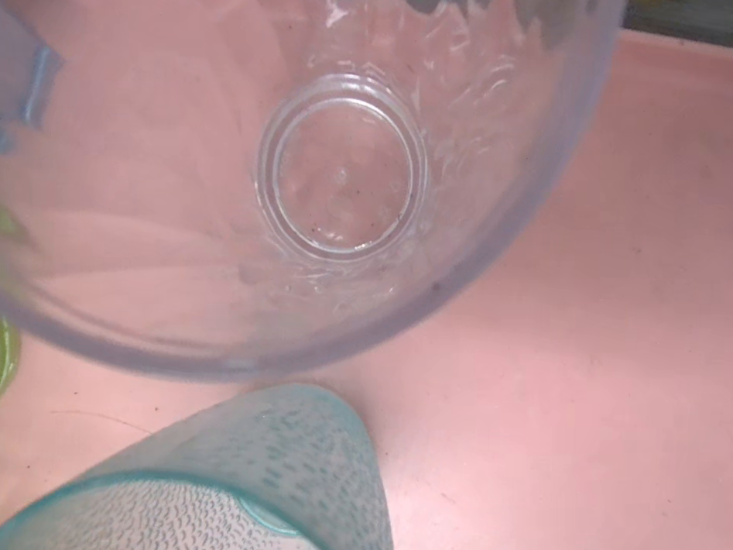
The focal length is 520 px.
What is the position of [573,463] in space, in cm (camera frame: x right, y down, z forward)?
(8.0, 6.8, 18.9)

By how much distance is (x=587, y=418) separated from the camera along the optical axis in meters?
0.189

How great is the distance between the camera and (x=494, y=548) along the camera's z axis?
0.629 feet

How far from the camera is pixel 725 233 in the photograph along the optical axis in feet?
0.604

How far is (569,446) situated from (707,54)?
0.137 metres

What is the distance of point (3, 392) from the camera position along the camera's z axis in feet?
0.663

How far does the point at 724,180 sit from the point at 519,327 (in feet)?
0.290

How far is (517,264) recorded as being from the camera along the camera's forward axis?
19.0 cm

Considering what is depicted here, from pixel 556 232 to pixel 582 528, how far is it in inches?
4.23

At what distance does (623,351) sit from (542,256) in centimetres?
4.6

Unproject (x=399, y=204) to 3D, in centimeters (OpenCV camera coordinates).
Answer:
(1.2, -2.3, 19.2)

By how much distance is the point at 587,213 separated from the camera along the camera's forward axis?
18.8 centimetres

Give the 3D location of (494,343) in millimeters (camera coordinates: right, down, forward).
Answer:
(48, 25, 191)

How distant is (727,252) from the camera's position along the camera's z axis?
0.184m

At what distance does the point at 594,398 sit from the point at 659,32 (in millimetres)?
126

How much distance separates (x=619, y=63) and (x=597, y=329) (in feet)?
0.291

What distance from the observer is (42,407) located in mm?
204

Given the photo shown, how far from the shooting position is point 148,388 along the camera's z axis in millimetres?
200
